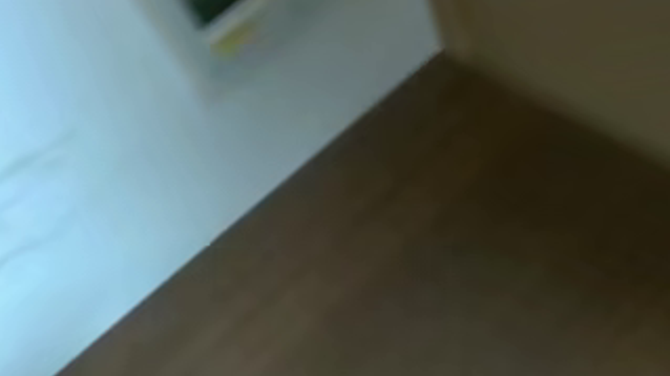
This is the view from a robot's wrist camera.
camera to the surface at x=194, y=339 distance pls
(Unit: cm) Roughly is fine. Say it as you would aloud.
fifty-nine centimetres
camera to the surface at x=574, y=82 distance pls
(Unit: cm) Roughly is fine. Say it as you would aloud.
fifty-seven centimetres
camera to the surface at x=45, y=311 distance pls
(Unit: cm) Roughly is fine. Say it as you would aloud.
fifty-eight centimetres
